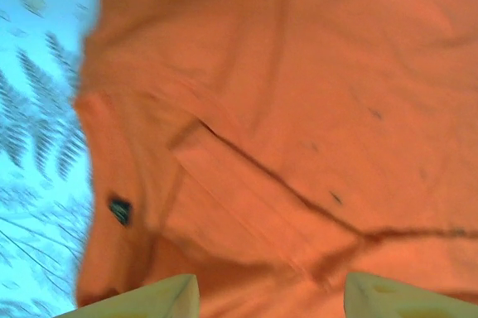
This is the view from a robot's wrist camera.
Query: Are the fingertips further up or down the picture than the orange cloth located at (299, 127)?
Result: down
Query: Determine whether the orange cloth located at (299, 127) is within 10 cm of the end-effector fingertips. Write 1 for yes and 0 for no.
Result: 0
